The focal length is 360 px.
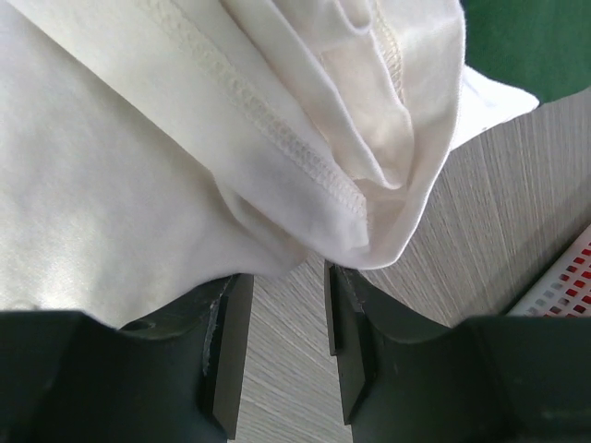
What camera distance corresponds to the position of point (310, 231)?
129 millimetres

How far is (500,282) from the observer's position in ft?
1.05

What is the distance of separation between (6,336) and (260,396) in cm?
22.3

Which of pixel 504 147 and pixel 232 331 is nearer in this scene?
pixel 232 331

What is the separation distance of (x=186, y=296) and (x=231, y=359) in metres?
0.02

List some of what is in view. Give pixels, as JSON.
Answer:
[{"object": "white tee", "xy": [185, 157]}]

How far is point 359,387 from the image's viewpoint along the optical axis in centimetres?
8.1

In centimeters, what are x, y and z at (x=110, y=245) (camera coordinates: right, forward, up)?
(-7.0, 13.6, -0.9)

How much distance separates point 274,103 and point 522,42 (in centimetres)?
12.6

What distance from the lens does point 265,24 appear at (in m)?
0.09

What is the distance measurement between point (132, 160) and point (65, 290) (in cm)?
5.7

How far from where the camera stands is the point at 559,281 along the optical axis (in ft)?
1.07

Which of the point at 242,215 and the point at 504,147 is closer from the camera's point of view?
the point at 242,215

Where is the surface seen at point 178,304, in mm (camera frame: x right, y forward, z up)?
(-30, 92, -21)

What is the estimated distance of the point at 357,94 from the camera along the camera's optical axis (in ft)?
0.39

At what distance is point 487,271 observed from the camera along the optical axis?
0.983ft

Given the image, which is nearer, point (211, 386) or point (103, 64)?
point (211, 386)

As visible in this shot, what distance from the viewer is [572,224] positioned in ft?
1.11
